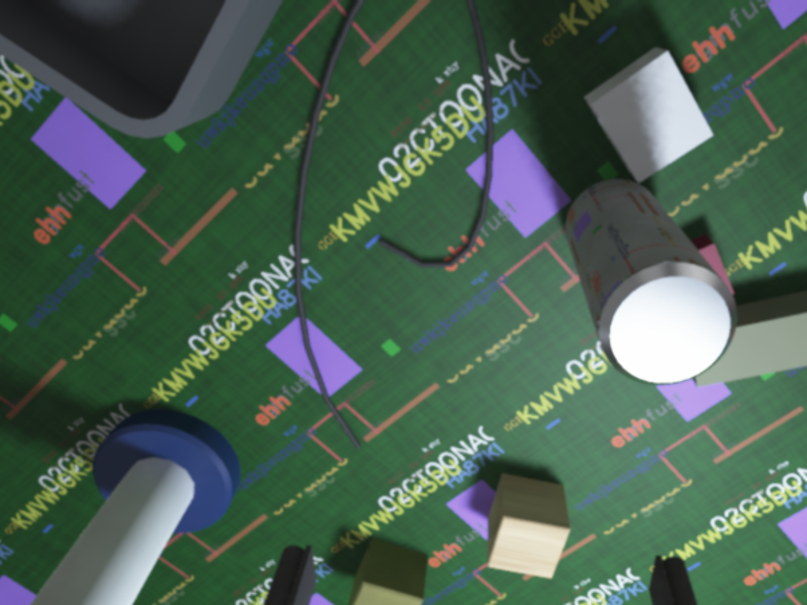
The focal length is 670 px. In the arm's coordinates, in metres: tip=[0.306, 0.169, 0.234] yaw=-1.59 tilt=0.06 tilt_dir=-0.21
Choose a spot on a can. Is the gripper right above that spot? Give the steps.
Can: at (648, 286)
Spot straight below the gripper: (486, 226)
Offset right in the image ≈ 0.060 m
Offset up in the image ≈ 0.021 m, ignoring height (the point only appears below the landing spot because of the viewpoint)
Image right, in the arm's axes = (cos(yaw), sin(yaw)) = (cos(-1.59), sin(-1.59)) = (-0.019, -1.000)
Image up, in the arm's axes = (-sin(yaw), cos(yaw)) = (1.000, -0.019)
Move = offset right · image right + offset up · image up = 0.060 · (-0.019, -1.000) + 0.021 · (1.000, -0.019) = (0.020, -0.060) m
New position = tip + move = (0.306, 0.169) + (0.020, -0.060) = (0.326, 0.109) m
Length of the move = √(0.020² + (-0.060)²) = 0.063 m
Lined up (within 0.02 m)? 0.063 ≥ 0.02, so no
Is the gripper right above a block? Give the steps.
Block: at (649, 114)
Spot straight below the gripper: (486, 226)
Offset right in the image ≈ 0.078 m
Offset up in the image ≈ 0.066 m
Image right, in the arm's axes = (cos(yaw), sin(yaw)) = (cos(-1.59), sin(-1.59)) = (-0.019, -1.000)
Image up, in the arm's axes = (-sin(yaw), cos(yaw)) = (1.000, -0.019)
Move = offset right · image right + offset up · image up = 0.078 · (-0.019, -1.000) + 0.066 · (1.000, -0.019) = (0.065, -0.079) m
New position = tip + move = (0.306, 0.169) + (0.065, -0.079) = (0.371, 0.090) m
Length of the move = √(0.065² + (-0.079)²) = 0.102 m
Lined up (within 0.02 m)? 0.102 ≥ 0.02, so no
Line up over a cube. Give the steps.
Cube: at (388, 589)
Spot straight below the gripper: (486, 226)
Offset right in the image ≈ -0.059 m
Offset up in the image ≈ -0.239 m
Image right, in the arm's axes = (cos(yaw), sin(yaw)) = (cos(-1.59), sin(-1.59)) = (-0.019, -1.000)
Image up, in the arm's axes = (-sin(yaw), cos(yaw)) = (1.000, -0.019)
Move = offset right · image right + offset up · image up = -0.059 · (-0.019, -1.000) + (-0.239) · (1.000, -0.019) = (-0.238, 0.064) m
New position = tip + move = (0.306, 0.169) + (-0.238, 0.064) = (0.068, 0.233) m
Length of the move = √((-0.238)² + 0.064²) = 0.246 m
Lined up already (within 0.02 m)? 0.246 ≥ 0.02, so no
